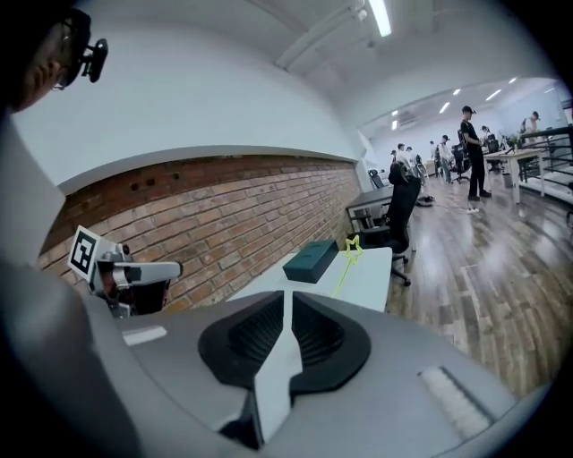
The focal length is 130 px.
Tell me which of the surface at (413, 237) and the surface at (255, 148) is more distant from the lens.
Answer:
surface at (413, 237)
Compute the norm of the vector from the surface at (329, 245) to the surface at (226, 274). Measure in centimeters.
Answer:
50.0
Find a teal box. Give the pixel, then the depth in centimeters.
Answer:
(311, 259), 52.0 centimeters
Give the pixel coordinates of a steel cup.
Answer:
not found
